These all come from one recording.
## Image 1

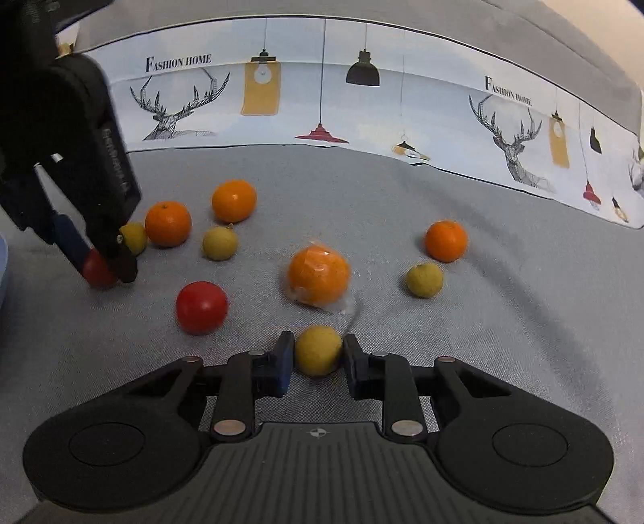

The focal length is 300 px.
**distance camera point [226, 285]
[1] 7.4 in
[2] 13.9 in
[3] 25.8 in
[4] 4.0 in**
1

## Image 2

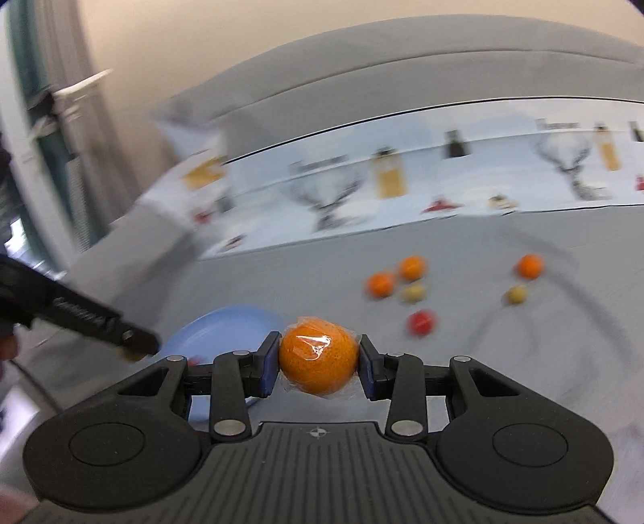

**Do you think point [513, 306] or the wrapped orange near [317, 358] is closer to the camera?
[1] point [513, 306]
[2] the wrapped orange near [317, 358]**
2

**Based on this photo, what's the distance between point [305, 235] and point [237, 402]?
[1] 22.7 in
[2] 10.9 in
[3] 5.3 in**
1

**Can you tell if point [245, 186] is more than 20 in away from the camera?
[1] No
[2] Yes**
2

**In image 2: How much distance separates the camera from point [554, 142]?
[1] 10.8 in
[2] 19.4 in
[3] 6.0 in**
2

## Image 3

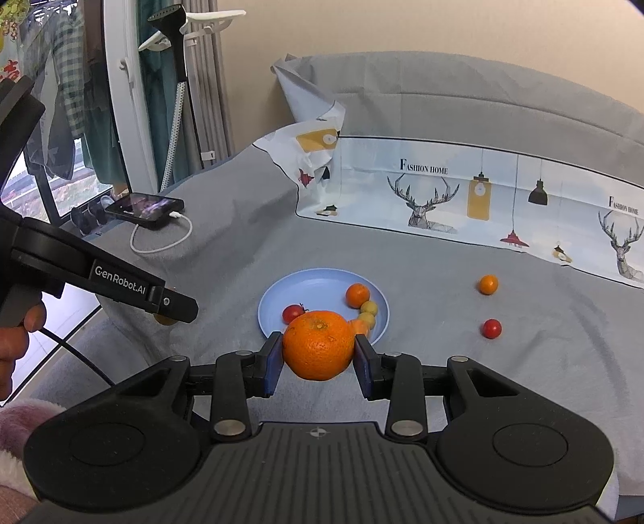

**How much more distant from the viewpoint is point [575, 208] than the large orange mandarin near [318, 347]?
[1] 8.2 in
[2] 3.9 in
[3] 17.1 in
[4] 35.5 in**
3

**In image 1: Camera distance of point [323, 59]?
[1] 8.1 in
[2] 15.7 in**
2

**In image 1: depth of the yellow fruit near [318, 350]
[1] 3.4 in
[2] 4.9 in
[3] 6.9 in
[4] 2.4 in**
2

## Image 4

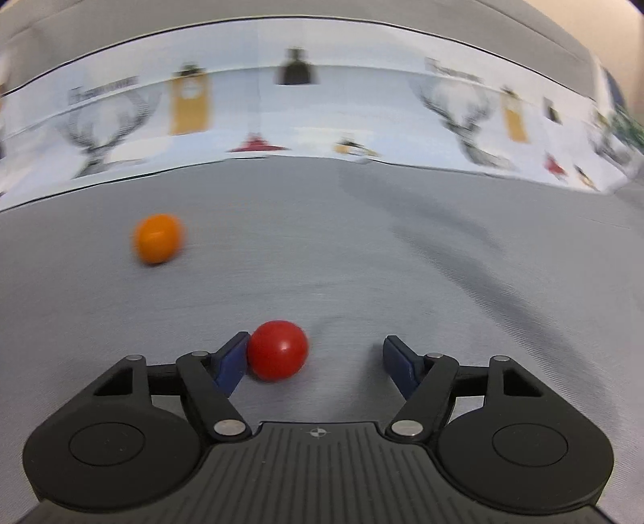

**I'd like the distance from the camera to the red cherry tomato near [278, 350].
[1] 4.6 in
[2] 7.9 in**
1

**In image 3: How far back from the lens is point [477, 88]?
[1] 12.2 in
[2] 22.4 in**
2

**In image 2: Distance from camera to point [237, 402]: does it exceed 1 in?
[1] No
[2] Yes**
2

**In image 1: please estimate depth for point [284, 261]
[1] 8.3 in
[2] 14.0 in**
1

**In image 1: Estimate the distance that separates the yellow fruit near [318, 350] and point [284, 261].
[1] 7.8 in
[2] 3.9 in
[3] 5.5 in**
2

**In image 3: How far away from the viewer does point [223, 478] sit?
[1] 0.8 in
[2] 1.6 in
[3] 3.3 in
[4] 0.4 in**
2

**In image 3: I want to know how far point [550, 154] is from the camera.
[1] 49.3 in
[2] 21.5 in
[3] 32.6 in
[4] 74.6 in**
2

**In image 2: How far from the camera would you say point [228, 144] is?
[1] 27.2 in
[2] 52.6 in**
1

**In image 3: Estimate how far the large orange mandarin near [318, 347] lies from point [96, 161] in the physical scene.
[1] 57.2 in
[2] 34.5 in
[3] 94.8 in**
3

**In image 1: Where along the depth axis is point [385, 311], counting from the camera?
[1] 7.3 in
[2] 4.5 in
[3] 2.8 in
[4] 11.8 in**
1

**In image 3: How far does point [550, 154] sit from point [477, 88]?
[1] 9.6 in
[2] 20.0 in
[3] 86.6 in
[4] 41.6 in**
1

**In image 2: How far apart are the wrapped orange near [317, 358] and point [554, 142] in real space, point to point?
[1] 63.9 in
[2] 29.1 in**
2

